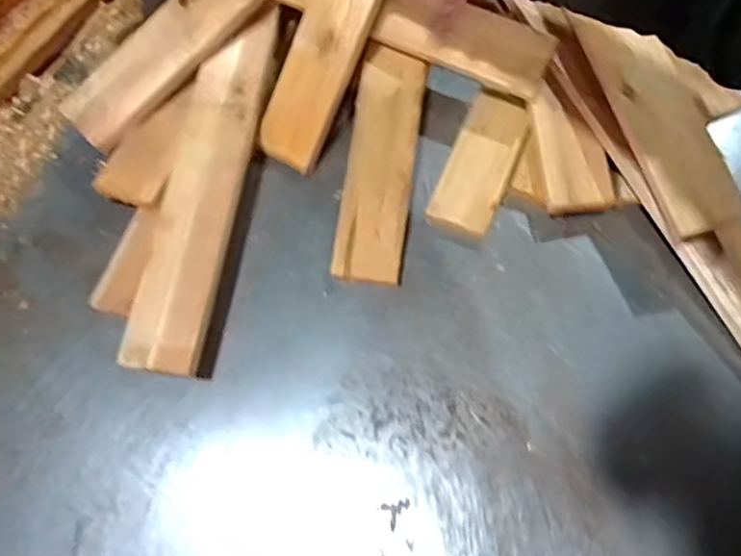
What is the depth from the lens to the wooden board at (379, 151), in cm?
56.0
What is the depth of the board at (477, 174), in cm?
57.0
